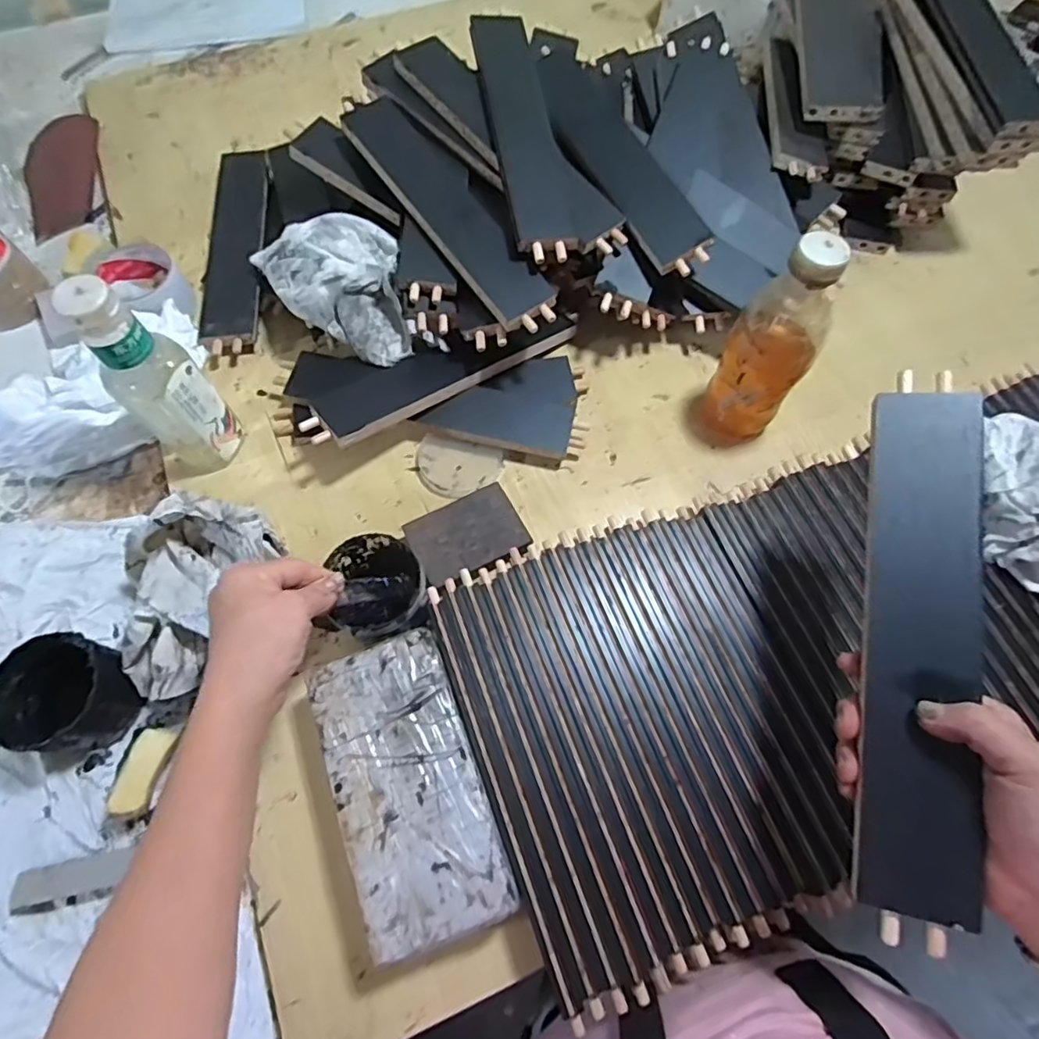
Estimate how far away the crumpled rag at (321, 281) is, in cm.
59.3
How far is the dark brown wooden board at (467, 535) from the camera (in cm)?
53.5
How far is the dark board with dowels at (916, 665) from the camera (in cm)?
33.2
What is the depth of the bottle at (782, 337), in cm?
52.5
